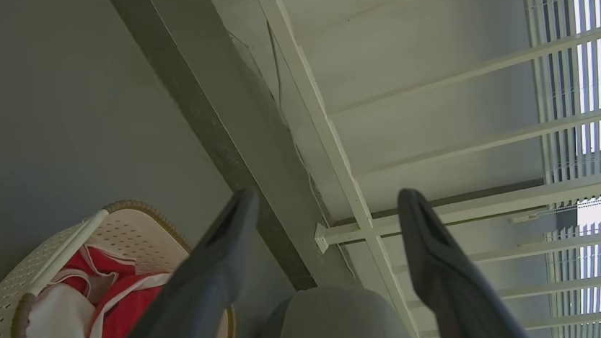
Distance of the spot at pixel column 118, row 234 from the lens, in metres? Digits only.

0.480

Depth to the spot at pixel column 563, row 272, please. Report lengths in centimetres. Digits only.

104.6

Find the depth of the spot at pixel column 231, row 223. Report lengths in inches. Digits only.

3.6

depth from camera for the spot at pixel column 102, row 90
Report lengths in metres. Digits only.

0.606

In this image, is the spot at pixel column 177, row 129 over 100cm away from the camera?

No

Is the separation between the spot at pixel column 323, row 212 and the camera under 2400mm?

Yes

